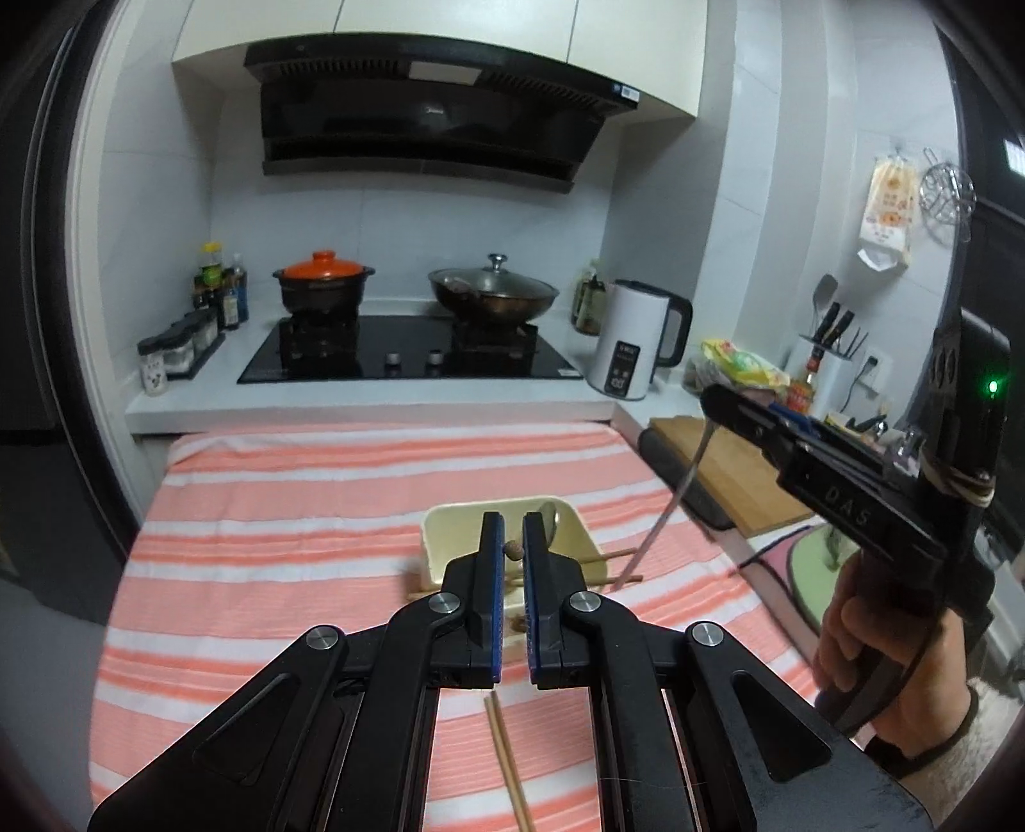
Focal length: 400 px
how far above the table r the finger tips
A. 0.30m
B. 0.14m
A. 0.30m
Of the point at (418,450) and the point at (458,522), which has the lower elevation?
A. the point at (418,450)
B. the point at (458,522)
A. the point at (418,450)
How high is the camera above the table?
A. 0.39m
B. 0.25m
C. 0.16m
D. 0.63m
A. 0.39m
